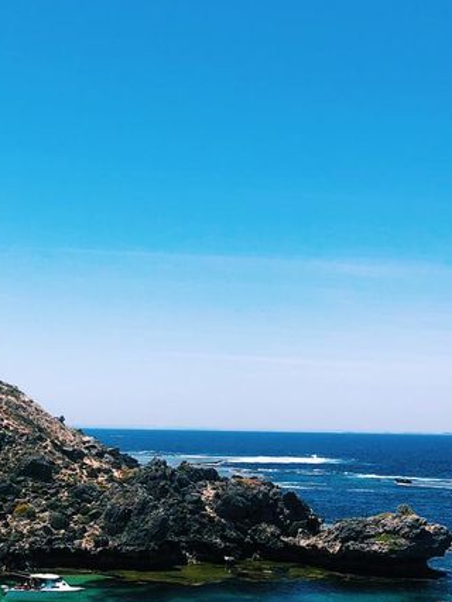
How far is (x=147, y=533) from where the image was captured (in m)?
65.6

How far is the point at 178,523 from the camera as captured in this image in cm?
6882

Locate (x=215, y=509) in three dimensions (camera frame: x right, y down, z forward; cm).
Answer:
(-97, 1938, 7256)

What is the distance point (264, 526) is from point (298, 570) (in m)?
5.24

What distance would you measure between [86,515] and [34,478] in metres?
6.60

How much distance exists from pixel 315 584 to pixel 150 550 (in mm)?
13914

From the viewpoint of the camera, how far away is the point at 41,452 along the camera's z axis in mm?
75261

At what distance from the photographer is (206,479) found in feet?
248

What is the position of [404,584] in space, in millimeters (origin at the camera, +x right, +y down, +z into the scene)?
(14798, 23755, 66223)

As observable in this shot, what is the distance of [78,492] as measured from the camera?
71.8m

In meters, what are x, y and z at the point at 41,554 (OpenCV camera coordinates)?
(-15.40, 21.38, 64.32)

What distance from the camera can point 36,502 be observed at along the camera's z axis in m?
69.2

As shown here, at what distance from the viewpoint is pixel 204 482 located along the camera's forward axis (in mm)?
74630

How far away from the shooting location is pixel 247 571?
67.3 m

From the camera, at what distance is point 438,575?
69.3 m
